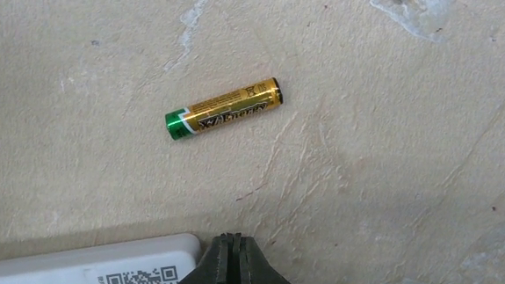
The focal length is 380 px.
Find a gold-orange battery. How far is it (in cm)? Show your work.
Position in the image: (255, 98)
Edge pixels: (168, 128), (280, 90)
Size in the image = √((280 - 168)² + (128 - 90)²) = 118 px
Real size ≈ 4.2 cm
Depth = focal length · real size / size in the image = 380 · 4.2 / 118 = 13.5 cm
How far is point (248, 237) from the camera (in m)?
0.144
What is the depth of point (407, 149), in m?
0.148
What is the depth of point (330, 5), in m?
0.138
